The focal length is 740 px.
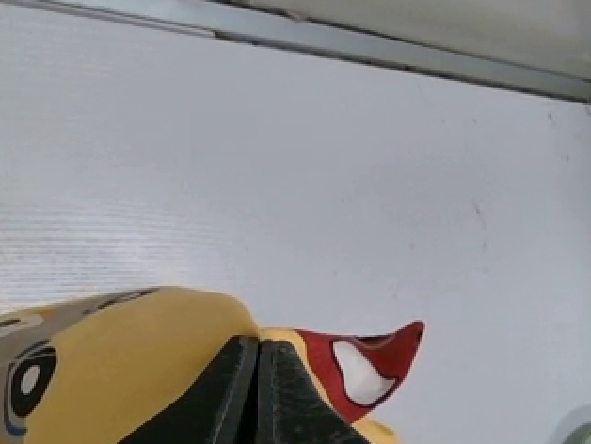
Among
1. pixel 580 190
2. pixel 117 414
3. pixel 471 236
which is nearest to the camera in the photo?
pixel 117 414

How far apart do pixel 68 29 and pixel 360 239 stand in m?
0.245

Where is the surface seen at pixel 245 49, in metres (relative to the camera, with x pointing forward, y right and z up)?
(0.516, -0.034, 0.118)

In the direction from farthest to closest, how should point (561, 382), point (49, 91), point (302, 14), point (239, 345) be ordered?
point (561, 382) > point (302, 14) > point (49, 91) > point (239, 345)

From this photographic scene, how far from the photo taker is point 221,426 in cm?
9.4

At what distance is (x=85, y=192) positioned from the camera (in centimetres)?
41.5

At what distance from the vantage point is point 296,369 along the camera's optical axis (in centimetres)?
12.1

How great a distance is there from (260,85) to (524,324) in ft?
1.063

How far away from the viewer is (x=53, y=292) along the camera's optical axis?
1.277 ft

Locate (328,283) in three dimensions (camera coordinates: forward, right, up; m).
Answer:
(0.515, 0.023, -0.043)

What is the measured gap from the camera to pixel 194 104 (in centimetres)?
47.9

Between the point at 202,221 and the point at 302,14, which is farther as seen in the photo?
the point at 302,14

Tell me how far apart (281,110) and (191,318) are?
368 mm

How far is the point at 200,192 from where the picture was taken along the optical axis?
1.526 feet

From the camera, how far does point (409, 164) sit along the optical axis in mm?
601

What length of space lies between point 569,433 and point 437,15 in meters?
0.390

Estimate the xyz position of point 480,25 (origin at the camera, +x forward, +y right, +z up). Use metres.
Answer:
(0.661, 0.163, 0.172)

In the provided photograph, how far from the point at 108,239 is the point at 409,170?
0.274 m

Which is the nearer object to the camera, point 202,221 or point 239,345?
point 239,345

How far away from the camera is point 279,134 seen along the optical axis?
519 millimetres

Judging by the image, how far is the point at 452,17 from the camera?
0.637 m

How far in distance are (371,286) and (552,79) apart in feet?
1.287

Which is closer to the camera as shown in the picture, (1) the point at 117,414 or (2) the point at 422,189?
(1) the point at 117,414
